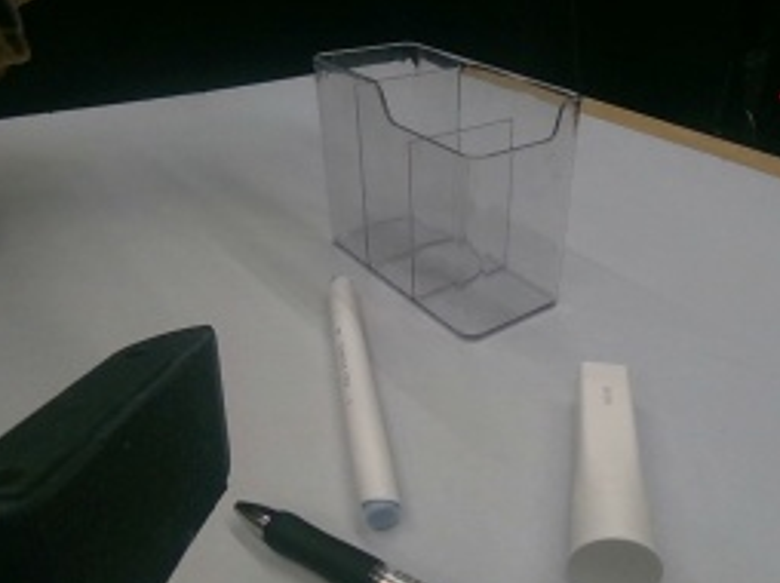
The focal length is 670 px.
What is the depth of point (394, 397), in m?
0.27
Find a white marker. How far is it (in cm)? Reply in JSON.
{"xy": [370, 452], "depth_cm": 22.4}
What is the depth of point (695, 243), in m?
0.39
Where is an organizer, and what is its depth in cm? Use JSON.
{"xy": [403, 145], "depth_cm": 28.3}
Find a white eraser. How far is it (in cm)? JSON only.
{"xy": [615, 563], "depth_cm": 18.3}
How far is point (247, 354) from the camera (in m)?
0.29
